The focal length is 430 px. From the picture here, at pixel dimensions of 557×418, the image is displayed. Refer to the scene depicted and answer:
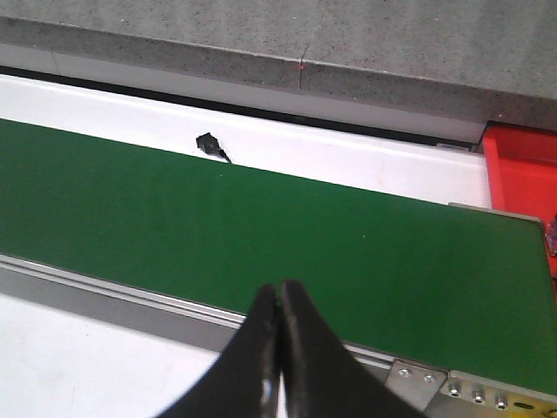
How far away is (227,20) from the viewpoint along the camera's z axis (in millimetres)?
562

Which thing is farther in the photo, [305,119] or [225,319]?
[305,119]

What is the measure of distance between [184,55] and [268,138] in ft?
0.473

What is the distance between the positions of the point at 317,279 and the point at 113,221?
17.3cm

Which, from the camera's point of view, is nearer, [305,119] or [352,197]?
[352,197]

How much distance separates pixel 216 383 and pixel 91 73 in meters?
0.628

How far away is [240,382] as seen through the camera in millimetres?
69

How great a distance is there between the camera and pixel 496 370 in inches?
10.67

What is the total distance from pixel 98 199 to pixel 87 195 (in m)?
0.013

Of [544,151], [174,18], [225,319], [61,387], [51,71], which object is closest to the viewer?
[225,319]

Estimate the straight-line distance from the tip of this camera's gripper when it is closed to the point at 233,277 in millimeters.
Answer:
206

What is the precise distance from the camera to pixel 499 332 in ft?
0.951

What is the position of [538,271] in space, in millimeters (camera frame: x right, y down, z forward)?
(197, 54, 325)

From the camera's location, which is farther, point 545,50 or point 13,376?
point 545,50

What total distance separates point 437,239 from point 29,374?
338 millimetres

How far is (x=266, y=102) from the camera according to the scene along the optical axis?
56.3 centimetres

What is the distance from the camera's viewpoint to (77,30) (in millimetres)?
547

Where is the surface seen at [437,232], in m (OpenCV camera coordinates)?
(0.131, 0.027, 0.349)

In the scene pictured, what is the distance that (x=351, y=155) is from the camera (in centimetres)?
52.3

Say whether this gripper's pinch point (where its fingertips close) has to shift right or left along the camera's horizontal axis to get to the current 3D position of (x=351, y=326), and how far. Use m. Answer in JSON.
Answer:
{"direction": "right", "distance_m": 0.048}

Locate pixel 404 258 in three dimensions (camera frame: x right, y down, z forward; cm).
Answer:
(9.9, 4.6, 33.1)

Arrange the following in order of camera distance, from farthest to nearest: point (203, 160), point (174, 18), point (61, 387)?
point (174, 18) > point (203, 160) > point (61, 387)

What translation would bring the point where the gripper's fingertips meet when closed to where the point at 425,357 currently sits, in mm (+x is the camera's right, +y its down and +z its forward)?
(93, 70, 160)

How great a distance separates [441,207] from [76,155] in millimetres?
341

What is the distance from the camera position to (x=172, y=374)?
0.338m

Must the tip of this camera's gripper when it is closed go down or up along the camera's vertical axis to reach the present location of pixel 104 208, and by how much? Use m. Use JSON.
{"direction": "up", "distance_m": 0.024}

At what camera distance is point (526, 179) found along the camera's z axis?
492mm
